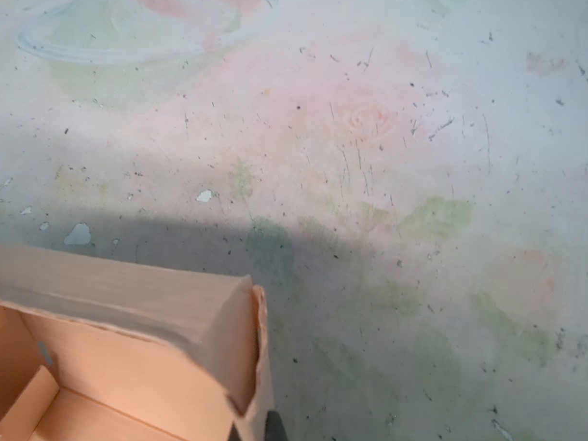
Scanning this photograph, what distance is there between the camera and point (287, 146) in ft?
0.877

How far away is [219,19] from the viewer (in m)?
0.331

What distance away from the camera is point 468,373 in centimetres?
20.1

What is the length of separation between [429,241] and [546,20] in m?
0.234

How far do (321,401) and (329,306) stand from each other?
5.3 centimetres

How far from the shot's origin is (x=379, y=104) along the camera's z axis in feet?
0.937

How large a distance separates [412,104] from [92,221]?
27.0 centimetres

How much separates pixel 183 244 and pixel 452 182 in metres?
0.200

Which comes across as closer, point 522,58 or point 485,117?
point 485,117

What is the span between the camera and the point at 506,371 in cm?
20.2

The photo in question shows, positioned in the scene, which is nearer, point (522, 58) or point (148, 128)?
point (148, 128)

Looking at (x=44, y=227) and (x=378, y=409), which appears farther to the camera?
(x=44, y=227)

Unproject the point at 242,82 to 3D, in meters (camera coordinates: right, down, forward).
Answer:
(-0.047, -0.115, 0.296)

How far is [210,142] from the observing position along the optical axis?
0.269m

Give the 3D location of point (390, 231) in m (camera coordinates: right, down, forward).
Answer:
(0.065, 0.008, 0.238)

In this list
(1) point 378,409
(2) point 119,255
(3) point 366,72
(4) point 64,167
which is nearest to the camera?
(1) point 378,409

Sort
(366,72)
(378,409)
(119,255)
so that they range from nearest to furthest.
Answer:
(378,409) < (119,255) < (366,72)

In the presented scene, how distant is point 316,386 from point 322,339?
0.085ft

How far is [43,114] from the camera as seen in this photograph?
28.1cm

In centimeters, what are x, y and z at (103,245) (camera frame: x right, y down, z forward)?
(-14.4, 1.8, 22.9)

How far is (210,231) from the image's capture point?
23.5cm

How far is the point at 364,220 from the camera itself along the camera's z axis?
0.790 feet

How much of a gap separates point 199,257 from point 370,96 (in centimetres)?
18.8
